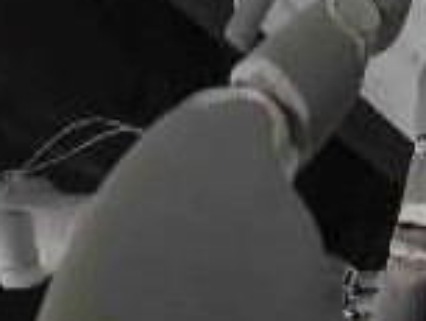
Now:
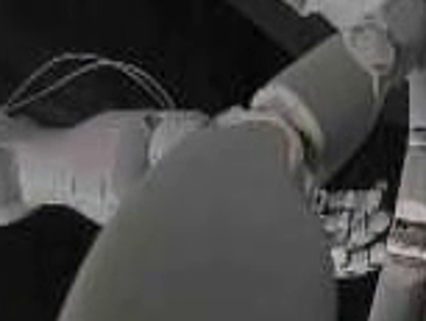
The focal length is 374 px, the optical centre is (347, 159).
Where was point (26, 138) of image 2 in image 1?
[45, 202]
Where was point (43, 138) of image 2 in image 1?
[61, 203]
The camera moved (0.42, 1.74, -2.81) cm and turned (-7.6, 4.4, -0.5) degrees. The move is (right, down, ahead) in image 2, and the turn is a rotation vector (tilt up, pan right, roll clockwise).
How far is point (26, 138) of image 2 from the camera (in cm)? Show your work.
Match in image 1: (45, 202)
Lens distortion: too large to triangulate
Estimated depth ~ 38.2 cm
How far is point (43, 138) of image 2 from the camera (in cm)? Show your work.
Match in image 1: (61, 203)
Lens distortion: too large to triangulate
Estimated depth ~ 38.2 cm
